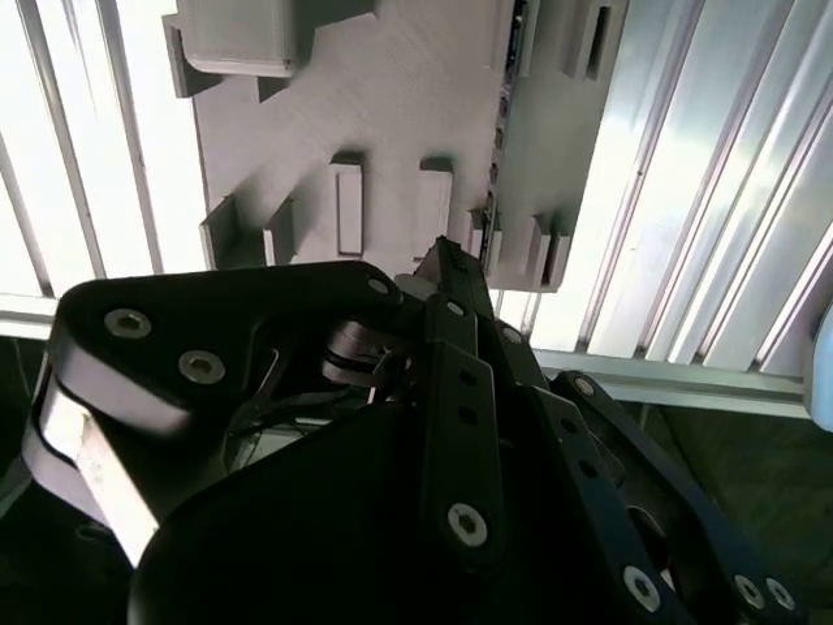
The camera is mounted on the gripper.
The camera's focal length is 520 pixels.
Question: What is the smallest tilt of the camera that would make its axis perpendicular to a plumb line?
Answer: about 57°

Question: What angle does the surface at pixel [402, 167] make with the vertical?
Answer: about 90°

